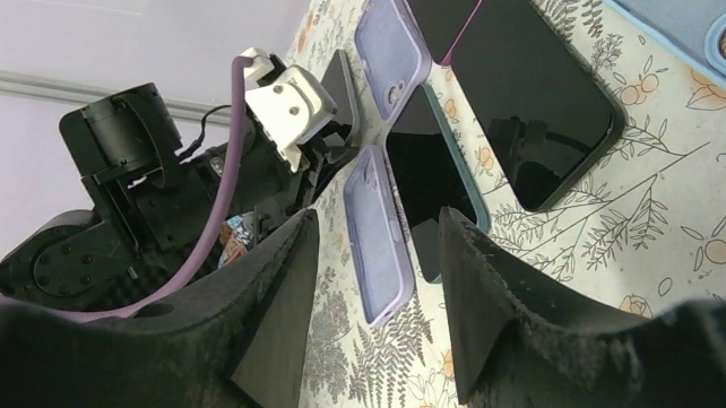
The left/right gap between the gripper fingers and the phone seen at column 550, row 116 measures nine centimetres to the right.
The lilac case seen at column 377, row 243 appears at a camera distance of forty-three centimetres.
Looking down the gripper's axis, the fingertips are behind the phone seen at column 550, row 116 by ten centimetres.
